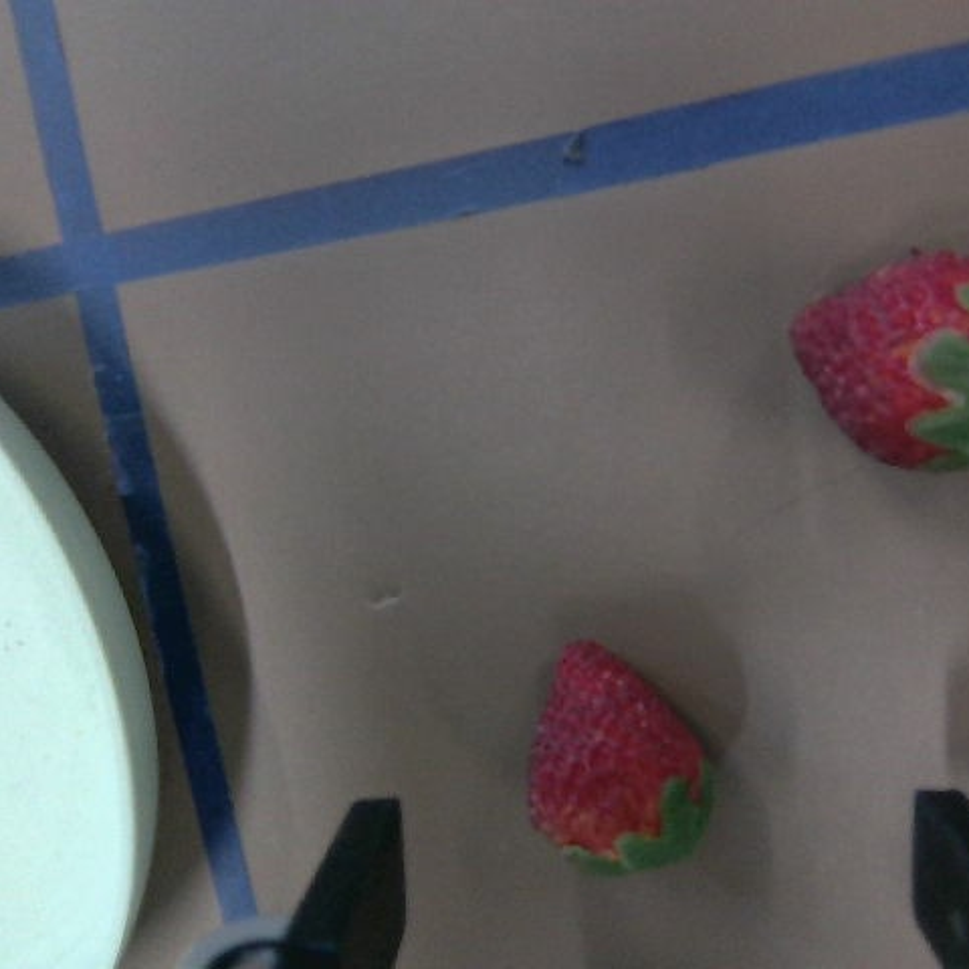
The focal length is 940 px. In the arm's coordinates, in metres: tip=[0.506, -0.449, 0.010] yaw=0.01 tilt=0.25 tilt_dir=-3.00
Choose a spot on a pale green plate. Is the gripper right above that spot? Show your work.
Pale green plate: at (43, 715)
Where the gripper would land: (653, 825)
Error right in the picture: about -0.131 m
Error up in the picture: about 0.008 m
Picture right, in the arm's axes = (cos(yaw), sin(yaw)) = (cos(0.01), sin(0.01)) = (1.000, 0.010)
Picture up, in the arm's axes = (-sin(yaw), cos(yaw)) = (-0.010, 1.000)
Move = error right * picture right + error up * picture up = -0.131 * (1.000, 0.010) + 0.008 * (-0.010, 1.000) = (-0.131, 0.007) m
New position = tip + move = (0.506, -0.449) + (-0.131, 0.007) = (0.375, -0.442) m
Length of the move = sqrt((-0.131)^2 + 0.007^2) = 0.131 m
Lined up (within 0.02 m)? 0.131 >= 0.02, so no
